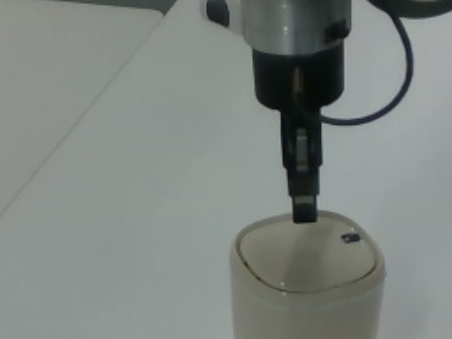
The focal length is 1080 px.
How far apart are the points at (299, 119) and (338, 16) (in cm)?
8.9
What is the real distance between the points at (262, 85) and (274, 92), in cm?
1.4
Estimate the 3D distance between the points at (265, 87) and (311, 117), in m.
0.04
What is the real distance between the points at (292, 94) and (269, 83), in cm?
2.1
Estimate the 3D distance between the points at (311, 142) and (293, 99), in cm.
4.0
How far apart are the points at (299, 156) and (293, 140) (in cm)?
1.4
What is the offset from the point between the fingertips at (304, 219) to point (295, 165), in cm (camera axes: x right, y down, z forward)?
-2.2, -4.1, -9.7
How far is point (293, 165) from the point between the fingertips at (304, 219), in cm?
10.9
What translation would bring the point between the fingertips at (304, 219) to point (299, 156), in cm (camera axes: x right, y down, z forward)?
-1.9, -4.9, -9.5
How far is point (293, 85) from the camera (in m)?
0.86
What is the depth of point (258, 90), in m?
0.89
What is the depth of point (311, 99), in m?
0.86
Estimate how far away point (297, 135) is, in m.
0.88
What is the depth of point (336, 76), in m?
0.86
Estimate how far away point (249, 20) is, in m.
0.84
